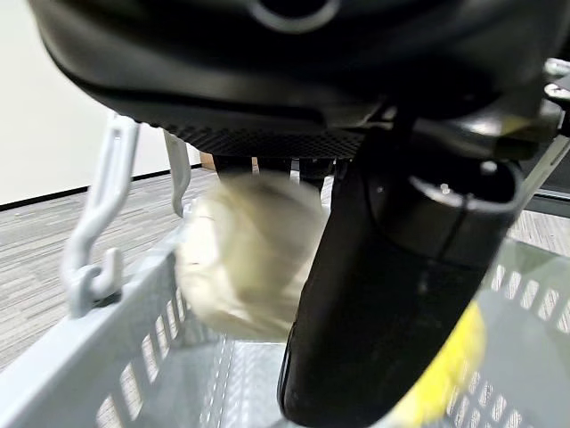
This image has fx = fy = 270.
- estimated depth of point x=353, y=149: 8.1 cm
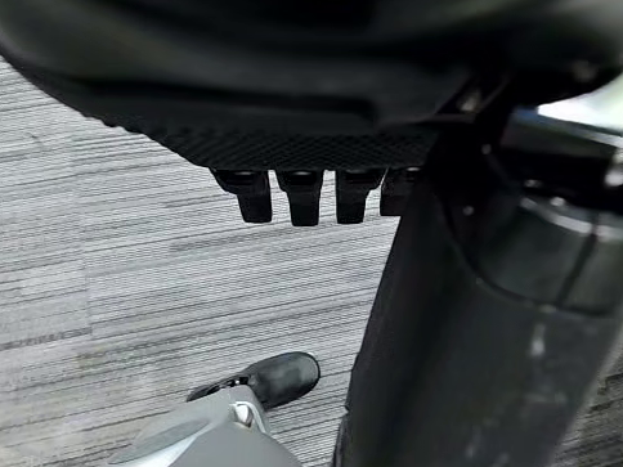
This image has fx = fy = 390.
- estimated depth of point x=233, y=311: 59.5 cm
